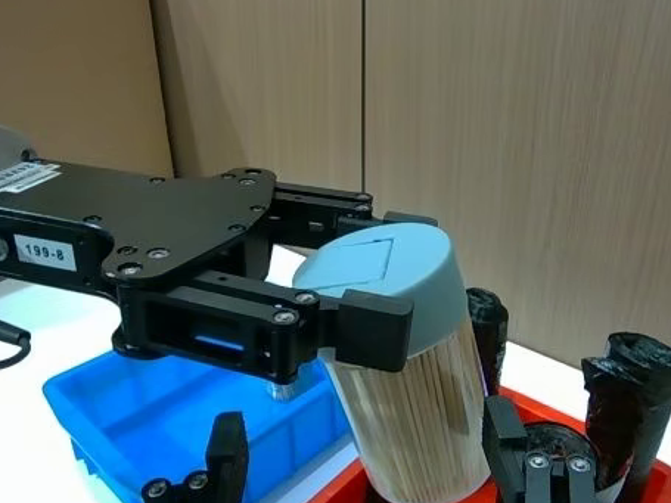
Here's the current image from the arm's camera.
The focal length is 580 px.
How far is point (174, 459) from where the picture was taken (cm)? 49.5 centimetres from the camera.
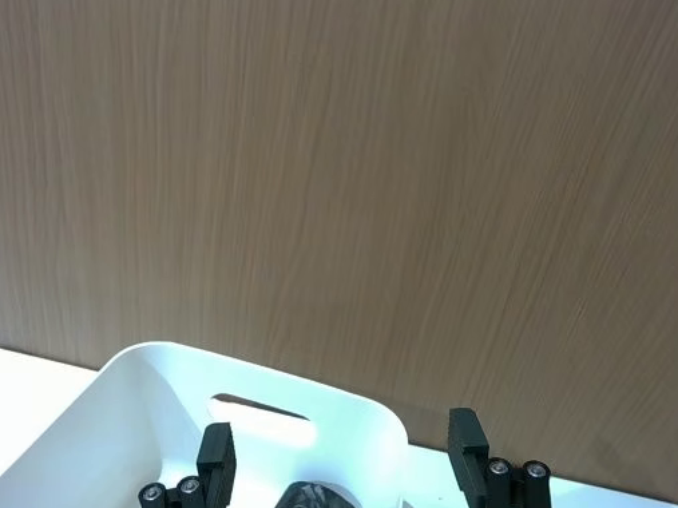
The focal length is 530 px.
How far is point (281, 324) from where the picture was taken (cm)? 42.7 centimetres from the camera.
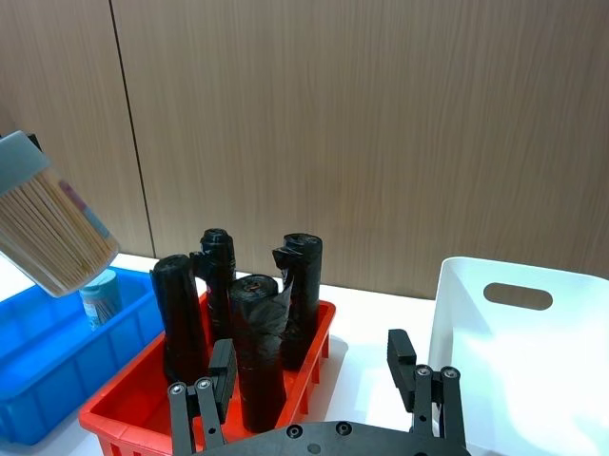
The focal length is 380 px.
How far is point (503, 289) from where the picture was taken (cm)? 56.7 centimetres from the camera.
